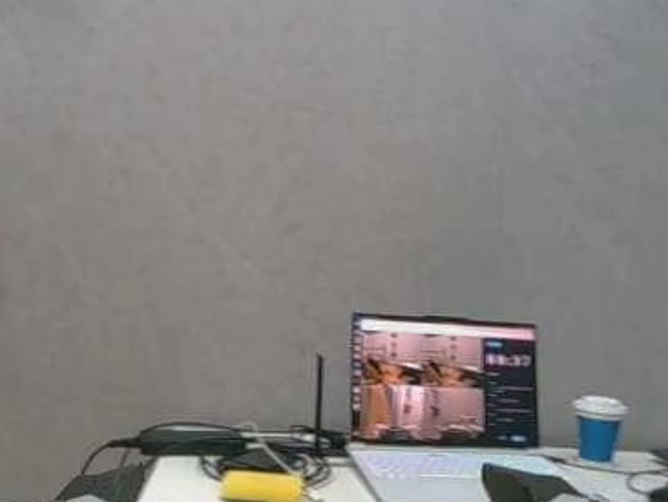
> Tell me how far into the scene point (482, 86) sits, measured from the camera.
In camera coordinates, point (482, 86) has a depth of 1.48 m.
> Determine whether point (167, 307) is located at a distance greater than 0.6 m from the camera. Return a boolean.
True
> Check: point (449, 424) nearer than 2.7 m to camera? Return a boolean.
True
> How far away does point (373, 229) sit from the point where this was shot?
The camera sees point (373, 229) at a depth of 1.45 m.
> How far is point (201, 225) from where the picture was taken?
The distance between the lens and point (201, 225) is 1.41 m.
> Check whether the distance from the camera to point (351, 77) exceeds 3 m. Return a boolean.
False
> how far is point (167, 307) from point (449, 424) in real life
Straight-line distance, point (449, 424) to point (167, 307): 0.59 m.
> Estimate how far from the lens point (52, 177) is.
The camera is separated from point (52, 177) by 1.39 m.
